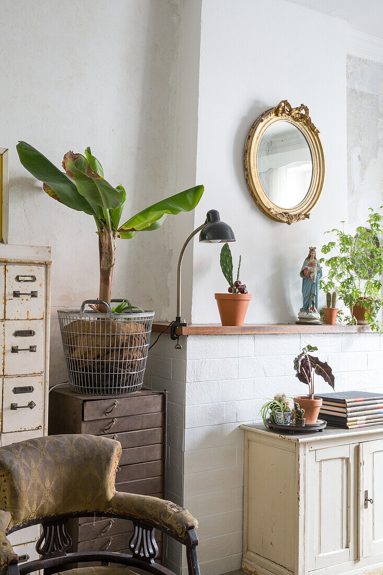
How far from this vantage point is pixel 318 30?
335 centimetres

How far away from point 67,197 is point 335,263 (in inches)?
64.5

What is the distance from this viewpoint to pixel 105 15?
273 cm

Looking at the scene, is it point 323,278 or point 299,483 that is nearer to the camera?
point 299,483

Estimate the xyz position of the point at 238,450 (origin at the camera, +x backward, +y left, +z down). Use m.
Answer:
(-2.73, -0.24, 0.83)

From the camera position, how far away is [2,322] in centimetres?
199

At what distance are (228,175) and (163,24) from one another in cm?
90

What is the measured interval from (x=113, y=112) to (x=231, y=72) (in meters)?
0.70

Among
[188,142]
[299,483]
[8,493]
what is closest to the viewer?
[8,493]

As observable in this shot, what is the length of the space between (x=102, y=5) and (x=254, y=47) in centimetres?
87

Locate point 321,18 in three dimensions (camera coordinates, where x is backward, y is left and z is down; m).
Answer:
(-3.36, -0.82, -1.69)

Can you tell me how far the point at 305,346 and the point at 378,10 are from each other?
220 cm

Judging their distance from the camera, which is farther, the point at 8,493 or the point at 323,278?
the point at 323,278

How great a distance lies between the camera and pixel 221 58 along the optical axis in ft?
9.51

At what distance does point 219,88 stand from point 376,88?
164 cm

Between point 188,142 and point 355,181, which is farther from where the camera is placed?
point 355,181

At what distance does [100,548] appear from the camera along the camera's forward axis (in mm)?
2203

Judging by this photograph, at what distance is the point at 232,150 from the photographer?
2.94m

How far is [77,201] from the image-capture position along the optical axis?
7.61 ft

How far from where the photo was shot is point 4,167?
2297mm

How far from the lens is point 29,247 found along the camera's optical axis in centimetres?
204

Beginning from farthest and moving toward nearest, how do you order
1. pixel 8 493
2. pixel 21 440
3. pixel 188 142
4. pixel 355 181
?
pixel 355 181 > pixel 188 142 > pixel 21 440 > pixel 8 493

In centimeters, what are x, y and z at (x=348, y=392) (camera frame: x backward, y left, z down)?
(-304, -89, 60)
